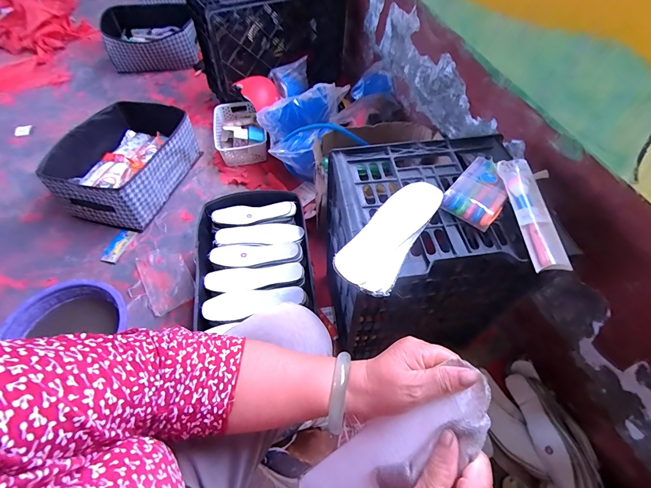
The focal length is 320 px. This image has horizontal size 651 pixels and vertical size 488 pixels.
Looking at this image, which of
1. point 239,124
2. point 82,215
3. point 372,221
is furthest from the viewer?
point 239,124

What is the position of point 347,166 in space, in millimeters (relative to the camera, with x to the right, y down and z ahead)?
(40, -139, 572)

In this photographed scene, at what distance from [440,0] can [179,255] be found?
1.01 metres

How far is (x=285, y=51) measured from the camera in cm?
143.6

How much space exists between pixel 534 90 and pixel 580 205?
23.6cm

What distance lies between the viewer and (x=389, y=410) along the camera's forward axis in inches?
11.34

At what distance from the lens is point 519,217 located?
47.9 cm

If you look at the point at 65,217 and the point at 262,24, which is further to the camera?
the point at 262,24

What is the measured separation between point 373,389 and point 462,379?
3.07 inches

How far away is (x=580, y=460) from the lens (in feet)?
2.05

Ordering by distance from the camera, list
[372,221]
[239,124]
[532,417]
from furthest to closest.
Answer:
[239,124] > [532,417] > [372,221]

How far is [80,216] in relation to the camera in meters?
1.09

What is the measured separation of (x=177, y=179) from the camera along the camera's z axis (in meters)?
1.18

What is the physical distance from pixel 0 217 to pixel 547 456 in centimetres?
173.4

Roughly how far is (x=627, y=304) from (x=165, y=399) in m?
0.71

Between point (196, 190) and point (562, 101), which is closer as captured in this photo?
point (562, 101)

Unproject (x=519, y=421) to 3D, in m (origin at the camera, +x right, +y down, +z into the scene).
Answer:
(0.444, 0.408, 0.736)

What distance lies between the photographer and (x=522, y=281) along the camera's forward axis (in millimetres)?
583

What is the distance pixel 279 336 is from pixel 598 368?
0.65 metres

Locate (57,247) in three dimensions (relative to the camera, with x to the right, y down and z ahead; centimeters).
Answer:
(-89.1, 1.3, 106.5)

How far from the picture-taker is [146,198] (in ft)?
3.45

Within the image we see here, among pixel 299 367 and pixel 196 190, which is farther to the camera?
pixel 196 190

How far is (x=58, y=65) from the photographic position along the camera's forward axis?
2.06 m
